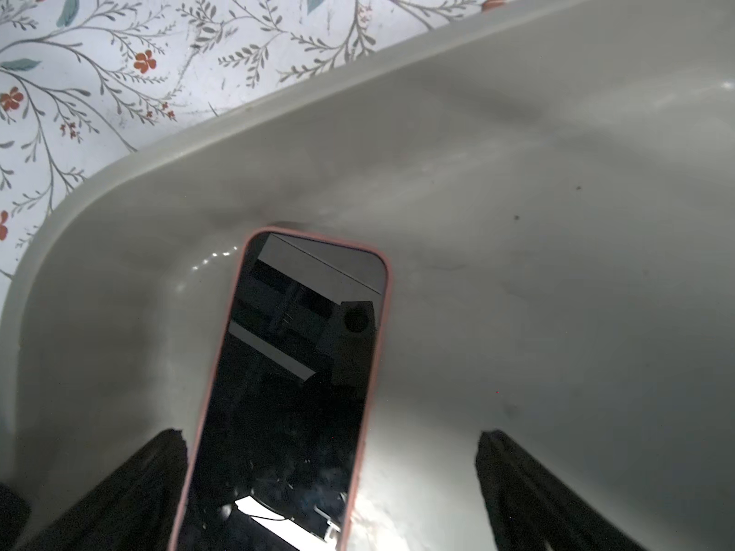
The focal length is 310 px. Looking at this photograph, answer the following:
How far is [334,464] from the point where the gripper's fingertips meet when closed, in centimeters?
5.0

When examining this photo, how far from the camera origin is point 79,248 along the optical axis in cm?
9.7

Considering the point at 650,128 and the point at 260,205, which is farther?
the point at 650,128

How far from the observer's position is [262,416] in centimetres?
13.8

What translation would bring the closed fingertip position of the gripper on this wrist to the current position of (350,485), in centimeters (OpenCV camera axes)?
(0.1, 3.6, 4.1)

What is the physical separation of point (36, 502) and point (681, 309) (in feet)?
0.826

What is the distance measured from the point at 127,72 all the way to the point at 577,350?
27.3cm

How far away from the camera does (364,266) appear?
149mm

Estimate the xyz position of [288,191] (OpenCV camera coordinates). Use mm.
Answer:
(-35, -34, 132)

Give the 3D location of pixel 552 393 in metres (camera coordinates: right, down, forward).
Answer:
(0.079, 0.047, 0.142)

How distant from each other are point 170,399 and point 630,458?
0.203 meters

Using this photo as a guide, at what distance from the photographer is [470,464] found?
13.9 cm

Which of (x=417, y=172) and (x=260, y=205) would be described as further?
(x=417, y=172)

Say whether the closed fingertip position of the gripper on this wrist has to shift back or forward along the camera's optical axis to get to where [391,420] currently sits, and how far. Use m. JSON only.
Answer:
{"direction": "forward", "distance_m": 0.046}

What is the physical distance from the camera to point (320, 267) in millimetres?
148

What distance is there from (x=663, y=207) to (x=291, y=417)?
189 millimetres

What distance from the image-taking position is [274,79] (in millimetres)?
166

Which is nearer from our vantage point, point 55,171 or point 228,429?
point 228,429

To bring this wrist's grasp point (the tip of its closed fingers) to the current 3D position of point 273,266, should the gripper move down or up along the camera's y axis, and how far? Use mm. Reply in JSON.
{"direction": "up", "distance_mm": 54}

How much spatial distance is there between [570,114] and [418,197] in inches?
3.01

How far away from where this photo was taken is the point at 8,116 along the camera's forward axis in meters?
0.163

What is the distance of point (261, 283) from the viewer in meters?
0.146

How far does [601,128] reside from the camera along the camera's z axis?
0.156m

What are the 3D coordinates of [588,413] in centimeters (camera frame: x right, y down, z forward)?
(9.3, 5.5, 14.1)

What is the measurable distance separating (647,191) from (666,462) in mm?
107
